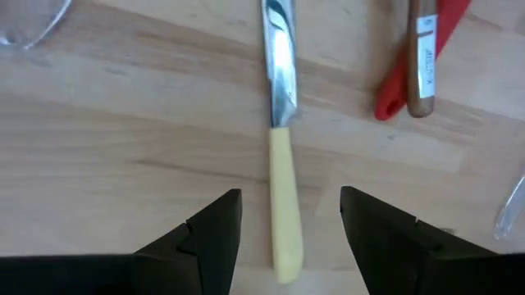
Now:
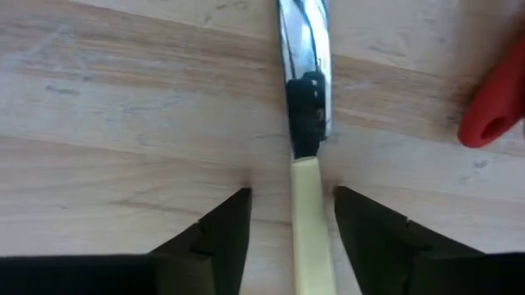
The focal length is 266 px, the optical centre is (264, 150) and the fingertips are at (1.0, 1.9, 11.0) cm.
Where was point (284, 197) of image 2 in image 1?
[261, 158]
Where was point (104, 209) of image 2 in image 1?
[126, 166]
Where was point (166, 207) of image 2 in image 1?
[176, 164]
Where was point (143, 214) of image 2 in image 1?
[156, 171]
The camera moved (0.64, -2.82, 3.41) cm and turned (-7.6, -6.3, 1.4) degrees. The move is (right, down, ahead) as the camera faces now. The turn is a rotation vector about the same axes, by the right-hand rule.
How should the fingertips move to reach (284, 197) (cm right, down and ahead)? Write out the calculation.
Same point in image 1: (261, 158)
Lens distortion: small
Corrected for the turn = (261, 158) rotated by (7.6, 6.3, -1.4) degrees = (290, 122)
Shift in y = 122 − 197 = -75 px
Pixels from centre = 122 − 150 = -28 px
Depth = (focal length × move down − pixels from centre × move ahead) / shift = (266 × (-2.82) − (-28) × 3.41) / (-75) = (-750.12 − (-95.48)) / (-75) = -654.64 / (-75) = 8.7 cm
Right of the camera = (x − centre x) × depth / focal length = (284 − 264) × 8.7 / 266 = 0.7 cm
Down from the camera = (y − centre y) × depth / focal length = (197 − 150) × 8.7 / 266 = 1.5 cm
Offset = (right, down, depth) − fingertips = (0.7, 1.5, 8.7) − (1.0, 1.9, 11.0) = (-0.3, -0.4, -2.3) cm
If I closed now, would that point be between the fingertips? maybe
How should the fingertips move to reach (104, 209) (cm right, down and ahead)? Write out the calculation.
Same point in image 1: (126, 166)
Lens distortion: small
Corrected for the turn = (126, 166) rotated by (7.6, 6.3, -1.4) degrees = (161, 134)
Shift in y = 134 − 209 = -75 px
Pixels from centre = 134 − 150 = -16 px
Depth = (focal length × move down − pixels from centre × move ahead) / shift = (266 × (-2.82) − (-16) × 3.41) / (-75) = (-750.12 − (-54.56)) / (-75) = -695.56 / (-75) = 9.3 cm
Right of the camera = (x − centre x) × depth / focal length = (104 − 264) × 9.3 / 266 = -5.6 cm
Down from the camera = (y − centre y) × depth / focal length = (209 − 150) × 9.3 / 266 = 2.1 cm
Offset = (right, down, depth) − fingertips = (-5.6, 2.1, 9.3) − (1.0, 1.9, 11.0) = (-6.6, 0.2, -1.7) cm
If I closed now, would that point be between the fingertips? no
